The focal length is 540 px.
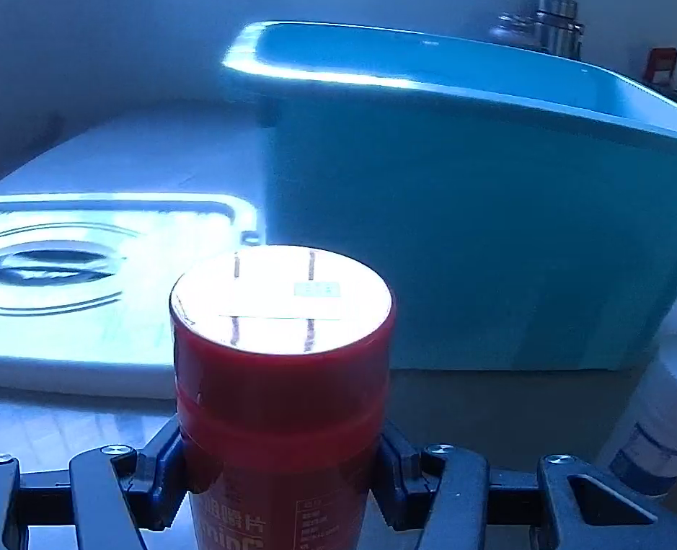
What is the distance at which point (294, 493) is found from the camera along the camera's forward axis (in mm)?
102

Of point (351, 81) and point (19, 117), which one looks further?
point (19, 117)

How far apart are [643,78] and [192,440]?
974 mm

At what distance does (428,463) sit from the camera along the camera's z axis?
107 millimetres

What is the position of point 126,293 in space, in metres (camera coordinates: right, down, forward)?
(-0.140, 0.012, 0.341)

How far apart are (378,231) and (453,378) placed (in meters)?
0.12

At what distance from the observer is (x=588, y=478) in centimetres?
8.7

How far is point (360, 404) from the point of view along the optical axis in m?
0.10

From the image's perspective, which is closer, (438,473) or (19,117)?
(438,473)

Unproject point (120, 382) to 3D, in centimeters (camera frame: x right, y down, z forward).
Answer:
(-11.9, 5.9, 27.8)

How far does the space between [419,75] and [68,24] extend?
2.116ft

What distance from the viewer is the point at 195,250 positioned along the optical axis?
1.295ft

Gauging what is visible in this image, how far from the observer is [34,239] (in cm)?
39.0

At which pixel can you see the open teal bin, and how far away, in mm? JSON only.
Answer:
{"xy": [478, 202], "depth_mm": 249}

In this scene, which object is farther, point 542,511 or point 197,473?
point 197,473

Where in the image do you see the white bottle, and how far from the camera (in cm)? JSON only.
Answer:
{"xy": [673, 414], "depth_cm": 20.1}

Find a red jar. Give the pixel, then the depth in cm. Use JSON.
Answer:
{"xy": [281, 404], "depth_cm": 9.4}

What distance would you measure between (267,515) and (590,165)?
216mm

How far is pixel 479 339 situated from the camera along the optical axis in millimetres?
310

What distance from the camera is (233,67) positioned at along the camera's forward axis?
217 millimetres
